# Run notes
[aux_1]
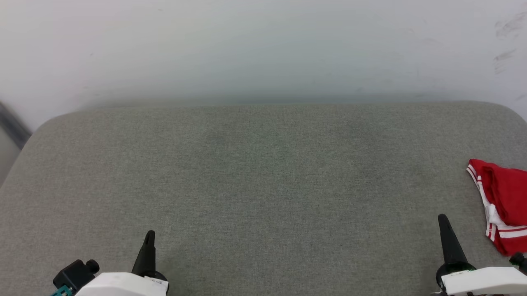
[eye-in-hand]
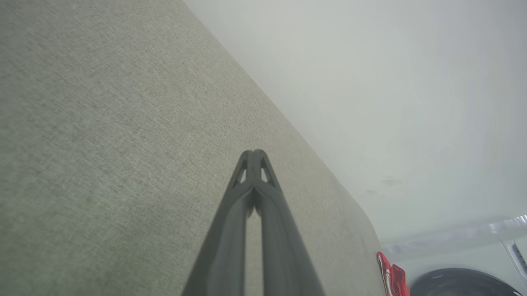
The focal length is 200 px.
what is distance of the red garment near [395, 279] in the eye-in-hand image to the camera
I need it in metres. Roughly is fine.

roughly 0.48 m

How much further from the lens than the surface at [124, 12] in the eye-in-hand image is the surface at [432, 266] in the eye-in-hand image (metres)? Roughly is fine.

roughly 0.77 m

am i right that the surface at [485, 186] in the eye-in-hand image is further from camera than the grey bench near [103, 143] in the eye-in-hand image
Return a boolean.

true

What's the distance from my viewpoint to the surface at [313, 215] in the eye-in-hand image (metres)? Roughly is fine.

roughly 0.33 m

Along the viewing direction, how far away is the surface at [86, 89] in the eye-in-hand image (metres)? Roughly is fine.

roughly 0.15 m

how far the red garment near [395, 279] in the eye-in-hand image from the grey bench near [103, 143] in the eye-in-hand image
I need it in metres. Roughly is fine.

roughly 0.65 m

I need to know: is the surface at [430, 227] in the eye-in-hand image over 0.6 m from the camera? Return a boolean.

true

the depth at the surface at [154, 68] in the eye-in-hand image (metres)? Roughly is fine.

roughly 0.22 m

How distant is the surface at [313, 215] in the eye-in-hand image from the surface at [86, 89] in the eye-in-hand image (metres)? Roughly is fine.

roughly 0.33 m

